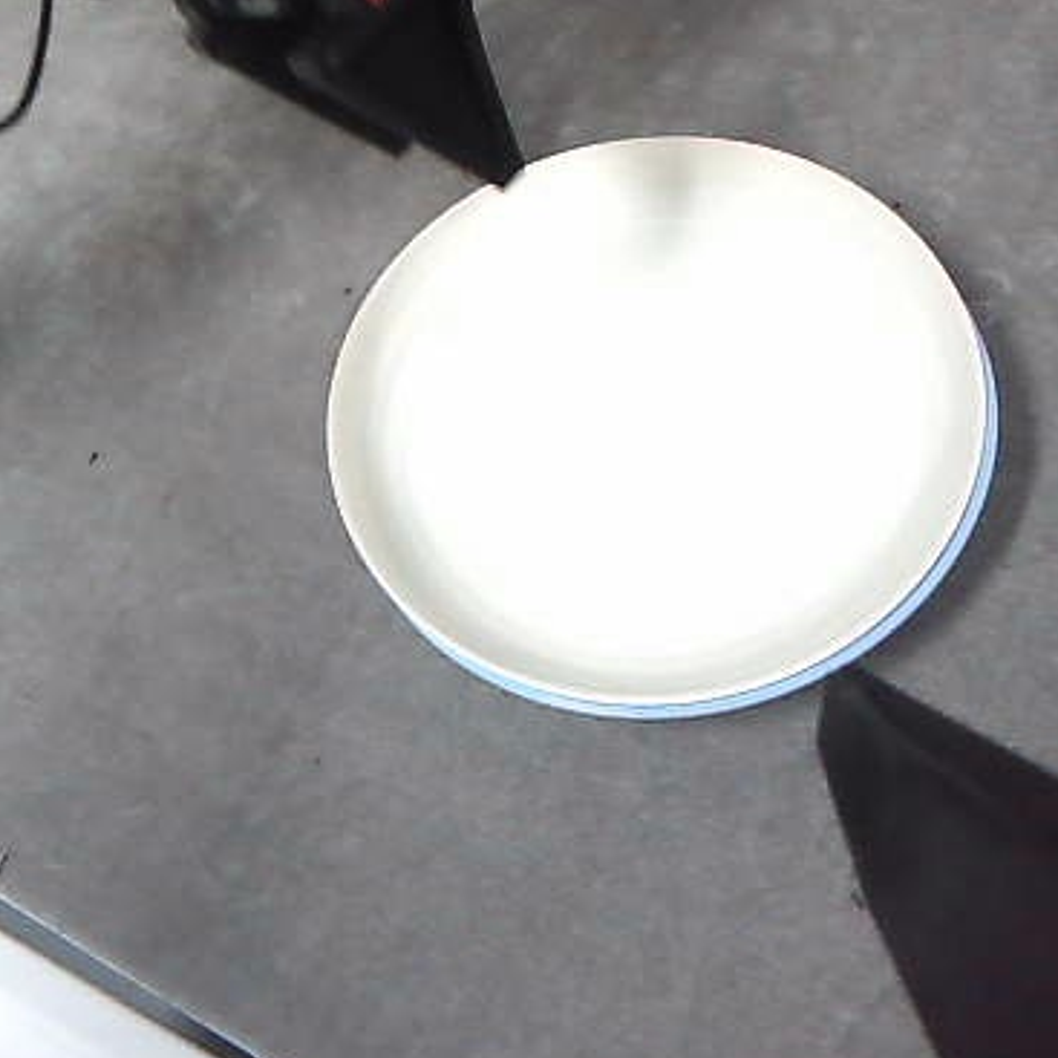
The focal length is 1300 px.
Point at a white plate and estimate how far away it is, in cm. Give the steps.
Location: (661, 410)
Endpoints: (372, 572), (950, 283)
Apparent span = √((950 - 372)² + (572 - 283)²) = 646 px
True span ≈ 20.0 cm
Distance = focal length × true span / apparent span = 1300 × 20.0 / 646 = 40.2 cm
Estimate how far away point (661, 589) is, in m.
0.402
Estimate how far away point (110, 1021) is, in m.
0.394
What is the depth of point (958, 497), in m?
0.369
